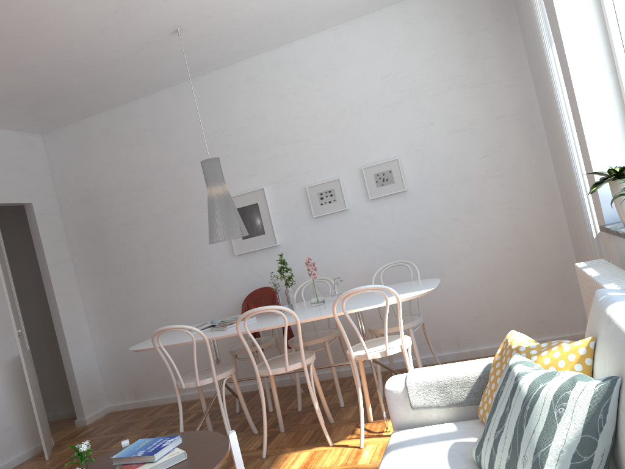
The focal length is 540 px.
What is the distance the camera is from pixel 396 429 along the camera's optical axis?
217cm

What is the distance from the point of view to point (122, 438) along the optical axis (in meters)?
4.46

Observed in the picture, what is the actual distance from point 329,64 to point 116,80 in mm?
1790

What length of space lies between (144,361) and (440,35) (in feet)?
13.2

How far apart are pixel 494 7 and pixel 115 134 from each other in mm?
3552

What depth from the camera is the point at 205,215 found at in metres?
5.01

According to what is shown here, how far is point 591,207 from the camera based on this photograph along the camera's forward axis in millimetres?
2945

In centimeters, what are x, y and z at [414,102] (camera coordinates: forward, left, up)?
(435, -82, 113)

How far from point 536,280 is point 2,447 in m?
4.45

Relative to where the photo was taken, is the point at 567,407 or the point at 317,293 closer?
the point at 567,407

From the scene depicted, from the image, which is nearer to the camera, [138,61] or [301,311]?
[301,311]

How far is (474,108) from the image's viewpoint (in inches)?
166

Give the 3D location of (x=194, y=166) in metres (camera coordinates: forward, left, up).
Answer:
(5.00, 1.09, 0.72)

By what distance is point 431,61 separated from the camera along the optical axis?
14.0ft

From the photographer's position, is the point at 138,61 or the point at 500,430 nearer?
the point at 500,430

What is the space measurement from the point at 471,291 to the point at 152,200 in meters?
3.03

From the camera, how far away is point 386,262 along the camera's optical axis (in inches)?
178

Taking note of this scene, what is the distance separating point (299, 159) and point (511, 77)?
1.80 m

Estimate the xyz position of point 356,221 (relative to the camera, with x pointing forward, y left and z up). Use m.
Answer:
(4.58, -0.37, 0.19)

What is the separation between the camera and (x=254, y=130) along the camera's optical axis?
4787 mm

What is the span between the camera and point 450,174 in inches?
170

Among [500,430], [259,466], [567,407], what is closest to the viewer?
[567,407]

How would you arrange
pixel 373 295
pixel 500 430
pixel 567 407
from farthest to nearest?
pixel 373 295
pixel 500 430
pixel 567 407
